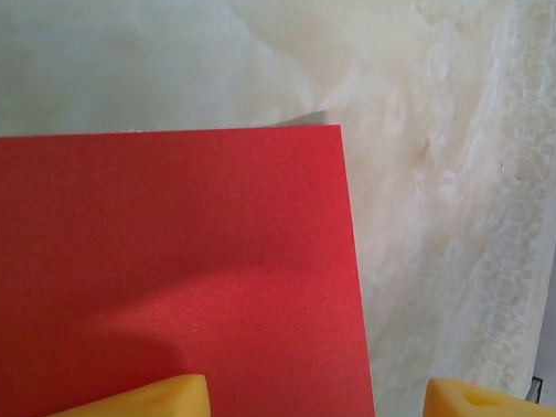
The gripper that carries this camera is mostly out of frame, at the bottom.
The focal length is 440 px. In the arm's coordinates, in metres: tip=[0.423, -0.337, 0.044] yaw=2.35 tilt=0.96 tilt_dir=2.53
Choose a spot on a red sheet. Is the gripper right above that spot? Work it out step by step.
Red sheet: at (135, 259)
Going straight down, the gripper lands at: (252, 366)
Offset right in the image ≈ -0.024 m
Offset up in the image ≈ 0.034 m
Image right, in the arm's axes = (cos(yaw), sin(yaw)) = (cos(2.35), sin(2.35)) = (-0.703, 0.711)
Image up, in the arm's axes = (-sin(yaw), cos(yaw)) = (-0.711, -0.703)
Move = offset right × image right + offset up × image up = -0.024 × (-0.703, 0.711) + 0.034 × (-0.711, -0.703) = (-0.007, -0.041) m
Goal = tip + move = (0.423, -0.337) + (-0.007, -0.041) = (0.416, -0.378) m
Length of the move = √((-0.007)² + (-0.041)²) = 0.042 m
Lined up (within 0.02 m)? 0.042 ≥ 0.02, so no
